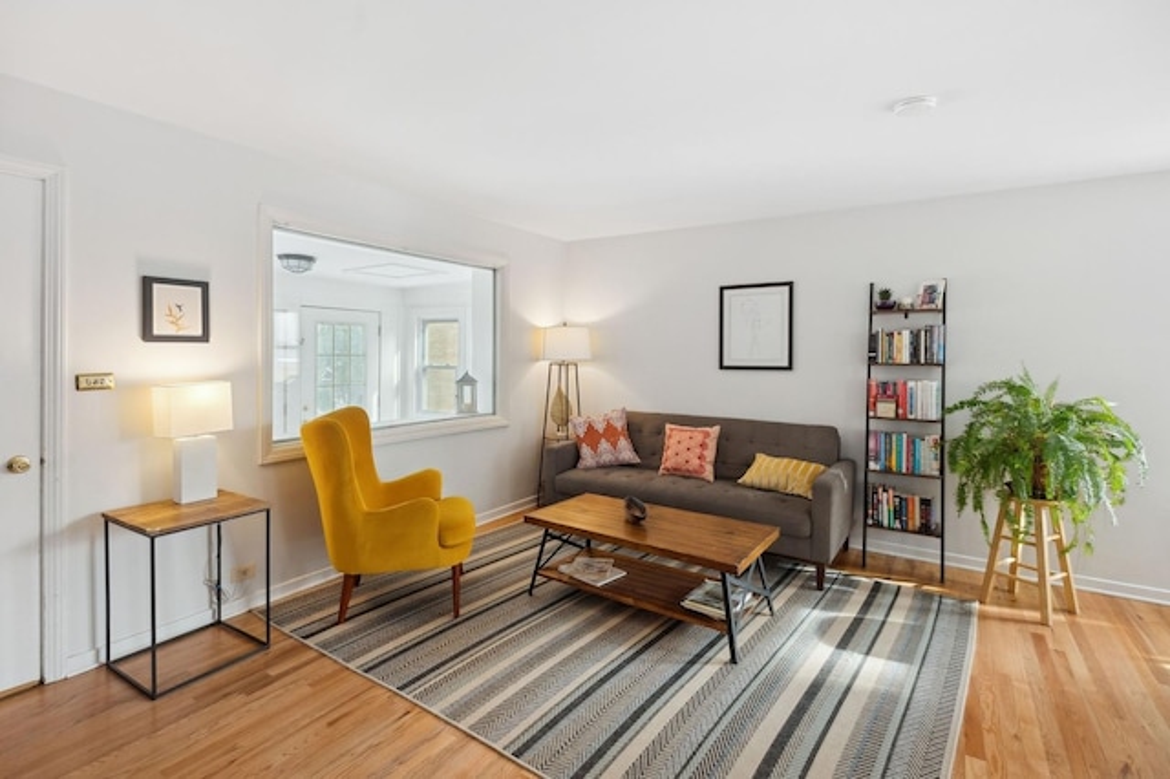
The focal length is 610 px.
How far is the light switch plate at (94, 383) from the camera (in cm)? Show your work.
Edge pixels: (74, 382), (114, 381)
Actual span ≈ 17.0 cm
Apparent span = √((114 - 74)² + (382 - 381)²) = 40 px
Depth = focal length × actual span / apparent span = 610 × 17.0 / 40 = 259.2 cm
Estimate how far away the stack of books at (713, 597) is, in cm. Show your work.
Edge pixels: (691, 590), (746, 609)
Actual span ≈ 27.6 cm
Apparent span = √((746 - 691)² + (609 - 590)²) = 58 px
Depth = focal length × actual span / apparent span = 610 × 27.6 / 58 = 290.3 cm
